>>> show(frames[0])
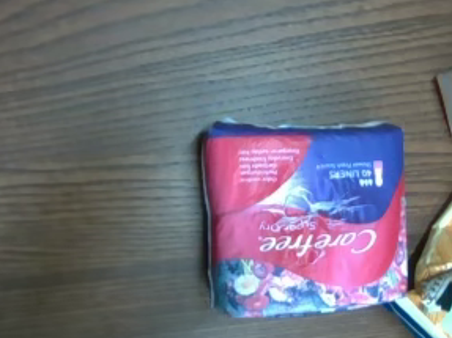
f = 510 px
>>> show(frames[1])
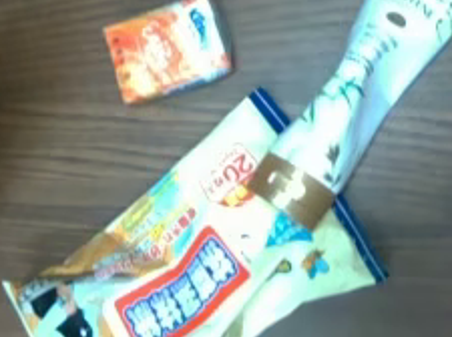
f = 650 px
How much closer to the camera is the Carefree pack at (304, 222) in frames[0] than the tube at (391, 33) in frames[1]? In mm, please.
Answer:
53 millimetres.
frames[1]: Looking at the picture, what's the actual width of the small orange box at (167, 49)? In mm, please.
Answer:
Roughly 73 millimetres.
